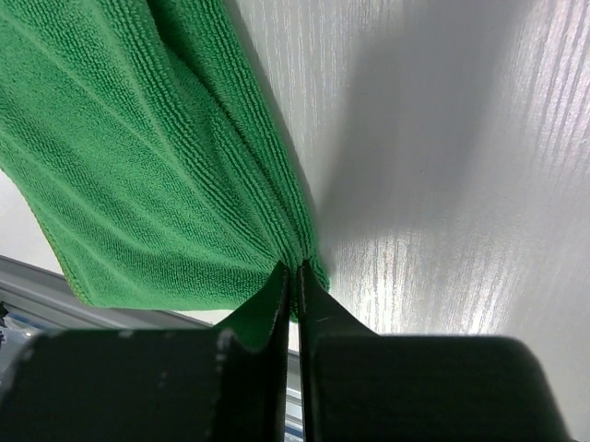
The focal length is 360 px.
Q: Does the spot at pixel column 489, row 424 appear closer to the camera than the green towel seen at column 137, row 157 in this picture? (yes/no)
A: yes
Q: Depth of the spot at pixel column 547, row 241 from the viewer? Round it.
A: about 4 inches
Q: In this picture, how far from the camera is the spot at pixel column 545, row 355? Round it.
A: about 5 inches
Q: Camera distance of the spot at pixel column 292, row 68? Round it.
A: about 4 inches
Q: camera to the spot at pixel column 427, row 41 distance pls
Round it.
A: about 3 inches
